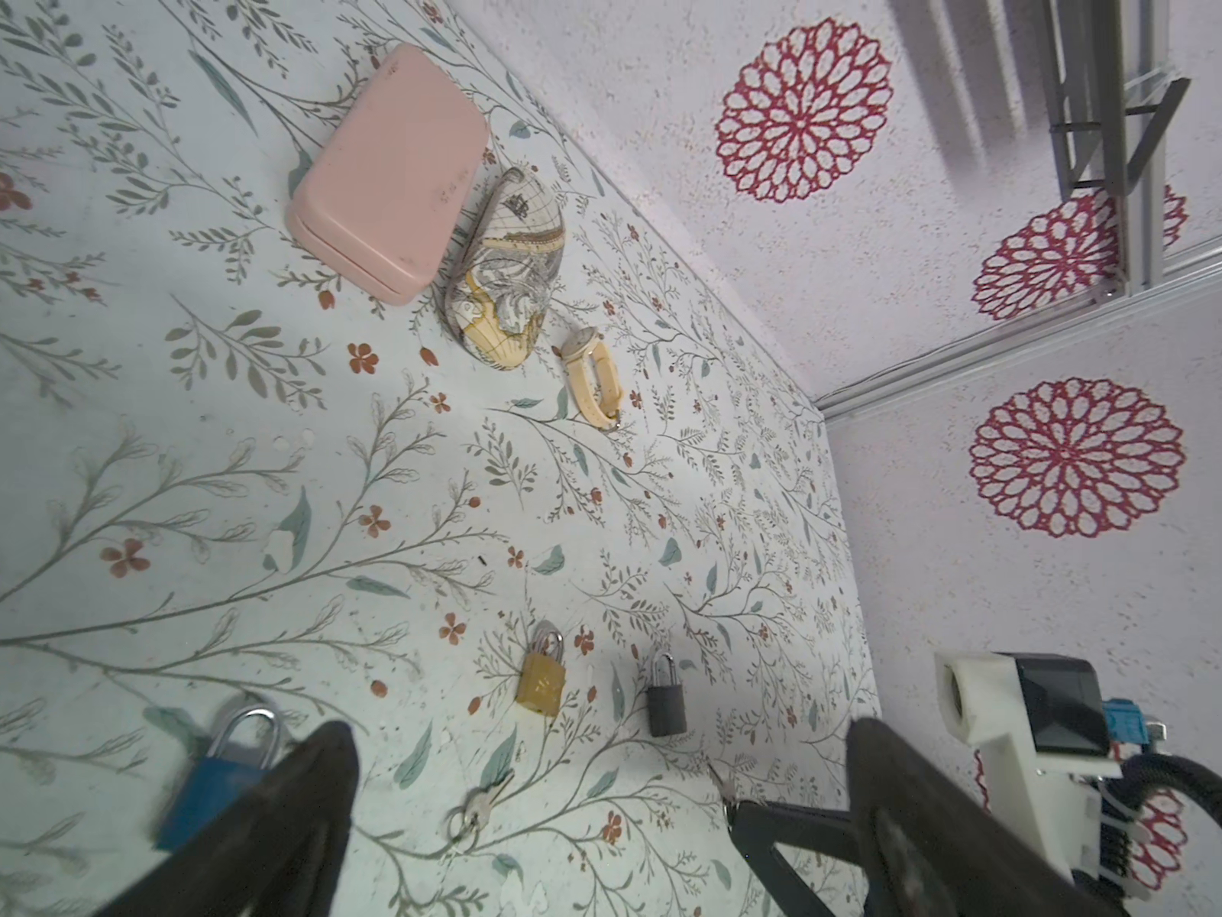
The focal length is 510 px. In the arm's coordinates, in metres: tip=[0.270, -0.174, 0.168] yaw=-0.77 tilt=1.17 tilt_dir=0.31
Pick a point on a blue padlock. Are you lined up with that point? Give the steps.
Blue padlock: at (219, 781)
Going straight down, the gripper lands at: (275, 747)
Gap right in the image ≈ -0.017 m
Gap up in the image ≈ -0.008 m
Image right, in the arm's axes = (cos(yaw), sin(yaw)) = (cos(-0.77), sin(-0.77)) = (0.718, -0.696)
Image up, in the arm's axes = (-sin(yaw), cos(yaw)) = (0.696, 0.718)
Move = gap right · image right + gap up · image up = -0.017 · (0.718, -0.696) + (-0.008) · (0.696, 0.718) = (-0.018, 0.006) m
New position = tip + move = (0.270, -0.174) + (-0.018, 0.006) = (0.252, -0.168) m
Length of the move = √((-0.018)² + 0.006²) = 0.019 m
Lined up (within 0.02 m)? 0.019 < 0.02, so yes
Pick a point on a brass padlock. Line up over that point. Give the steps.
Brass padlock: at (540, 689)
Going straight down, the gripper lands at: (275, 747)
Gap right in the image ≈ 0.118 m
Gap up in the image ≈ 0.025 m
Image right, in the arm's axes = (cos(yaw), sin(yaw)) = (cos(-0.77), sin(-0.77)) = (0.718, -0.696)
Image up, in the arm's axes = (-sin(yaw), cos(yaw)) = (0.696, 0.718)
Move = gap right · image right + gap up · image up = 0.118 · (0.718, -0.696) + 0.025 · (0.696, 0.718) = (0.102, -0.064) m
New position = tip + move = (0.270, -0.174) + (0.102, -0.064) = (0.372, -0.238) m
Length of the move = √(0.102² + (-0.064)²) = 0.120 m
Lined up already (within 0.02 m)? 0.120 ≥ 0.02, so no
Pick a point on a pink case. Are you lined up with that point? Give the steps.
Pink case: at (387, 183)
Going straight down, the gripper lands at: (275, 747)
Gap right in the image ≈ -0.023 m, after correcting for the viewing angle (in raw pixels, the point is right of the landing spot)
Gap up in the image ≈ 0.245 m
Image right, in the arm's axes = (cos(yaw), sin(yaw)) = (cos(-0.77), sin(-0.77)) = (0.718, -0.696)
Image up, in the arm's axes = (-sin(yaw), cos(yaw)) = (0.696, 0.718)
Move = gap right · image right + gap up · image up = -0.023 · (0.718, -0.696) + 0.245 · (0.696, 0.718) = (0.154, 0.192) m
New position = tip + move = (0.270, -0.174) + (0.154, 0.192) = (0.424, 0.018) m
Length of the move = √(0.154² + 0.192²) = 0.246 m
Lined up (within 0.02 m)? 0.246 ≥ 0.02, so no
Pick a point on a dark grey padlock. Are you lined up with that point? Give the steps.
Dark grey padlock: at (662, 695)
Going straight down, the gripper lands at: (275, 747)
Gap right in the image ≈ 0.224 m
Gap up in the image ≈ 0.026 m
Image right, in the arm's axes = (cos(yaw), sin(yaw)) = (cos(-0.77), sin(-0.77)) = (0.718, -0.696)
Image up, in the arm's axes = (-sin(yaw), cos(yaw)) = (0.696, 0.718)
Move = gap right · image right + gap up · image up = 0.224 · (0.718, -0.696) + 0.026 · (0.696, 0.718) = (0.179, -0.137) m
New position = tip + move = (0.270, -0.174) + (0.179, -0.137) = (0.449, -0.311) m
Length of the move = √(0.179² + (-0.137)²) = 0.225 m
Lined up (within 0.02 m)? 0.225 ≥ 0.02, so no
